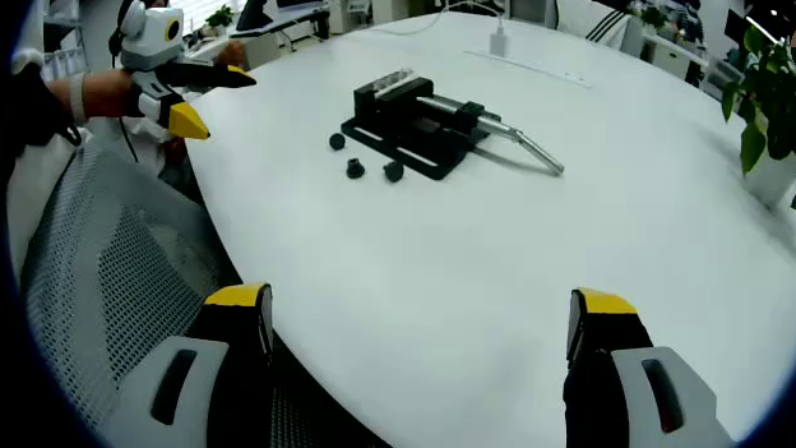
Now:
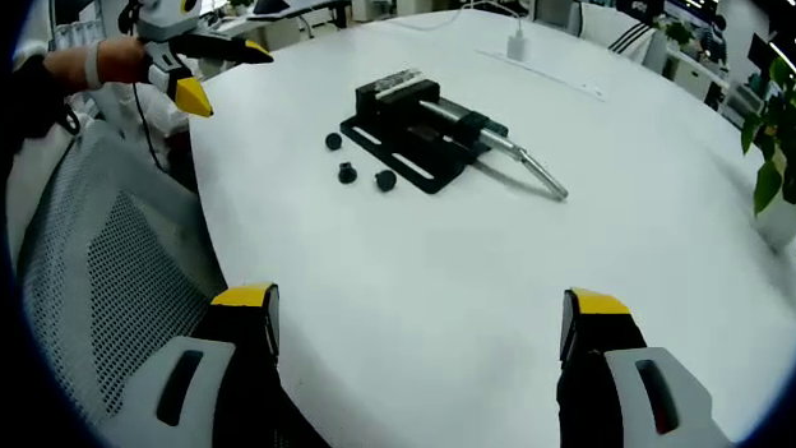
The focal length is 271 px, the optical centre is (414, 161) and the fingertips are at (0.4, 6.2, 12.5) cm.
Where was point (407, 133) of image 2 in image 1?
[409, 127]
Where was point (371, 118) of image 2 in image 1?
[371, 116]
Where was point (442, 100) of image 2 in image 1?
[435, 96]
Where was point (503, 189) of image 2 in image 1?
[503, 170]
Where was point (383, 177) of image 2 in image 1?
[391, 168]
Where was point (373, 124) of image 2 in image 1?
[372, 123]
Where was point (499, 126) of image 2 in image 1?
[492, 115]
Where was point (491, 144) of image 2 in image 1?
[489, 130]
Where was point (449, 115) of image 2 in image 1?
[447, 107]
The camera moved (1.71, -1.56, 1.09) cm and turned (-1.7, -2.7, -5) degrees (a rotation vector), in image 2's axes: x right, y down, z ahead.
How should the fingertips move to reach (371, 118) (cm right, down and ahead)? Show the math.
Match in image 1: (371, 116)
Lens distortion: small
Without the rotation = (371, 116) rotated by (1.7, 2.7, 5) degrees = (388, 105)
Parallax in x = 388 - 371 = 17 px
Pixels from centre = 388 - 414 = -26 px
Depth = (focal length × move right - pixels from centre × move ahead) / parallax = (271 × 1.71 - (-26) × 1.09) / 17 = (463.41 - (-28.34)) / 17 = 491.75 / 17 = 28.9 cm
Right of the camera = (x - centre x) × depth / focal length = (371 - 414) × 28.9 / 271 = -4.6 cm
Down from the camera = (y - centre y) × depth / focal length = (118 - 161) × 28.9 / 271 = -4.6 cm
From the fingertips = (right, down, depth) - fingertips = (-4.6, -4.6, 28.9) - (0.4, 6.2, 12.5) = (-5.0, -10.8, 16.4) cm
Between the fingers? no
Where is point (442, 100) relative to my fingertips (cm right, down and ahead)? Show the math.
Match in image 1: (435, 96)
Lens distortion: too large to triangulate
Depth ≈ 31.6 cm
Right of the camera ≈ 3.3 cm
Down from the camera ≈ -7.3 cm
From the fingertips = (right, down, depth) - fingertips = (3.3, -7.3, 31.6) - (0.4, 6.2, 12.5) = (2.9, -13.5, 19.1) cm
Between the fingers? no
